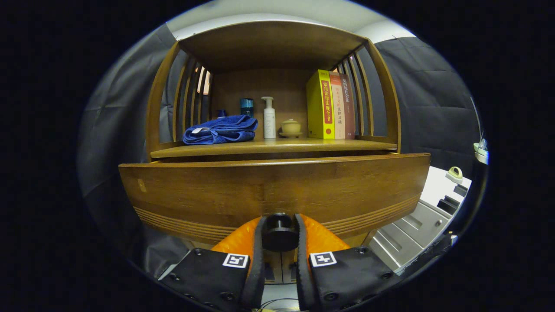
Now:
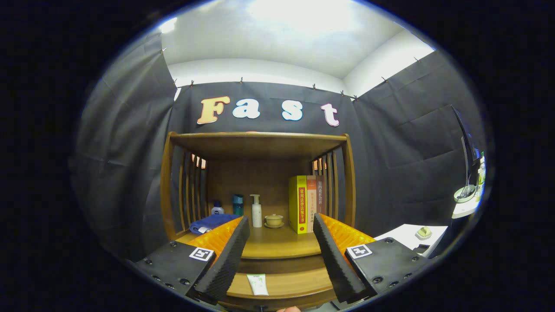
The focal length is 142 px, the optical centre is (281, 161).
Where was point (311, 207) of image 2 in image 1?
[338, 104]
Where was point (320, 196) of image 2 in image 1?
[346, 93]
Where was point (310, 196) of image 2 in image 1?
[335, 92]
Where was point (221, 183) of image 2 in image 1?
[228, 93]
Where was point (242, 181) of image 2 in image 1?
[252, 88]
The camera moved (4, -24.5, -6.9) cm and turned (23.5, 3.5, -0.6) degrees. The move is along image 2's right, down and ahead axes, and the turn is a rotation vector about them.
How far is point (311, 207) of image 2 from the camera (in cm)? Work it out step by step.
In image 1: (338, 104)
Lens distortion: too large to triangulate
Depth ≈ 53.2 cm
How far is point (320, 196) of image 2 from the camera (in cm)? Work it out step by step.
In image 1: (346, 93)
Lens distortion: too large to triangulate
Depth ≈ 54.8 cm
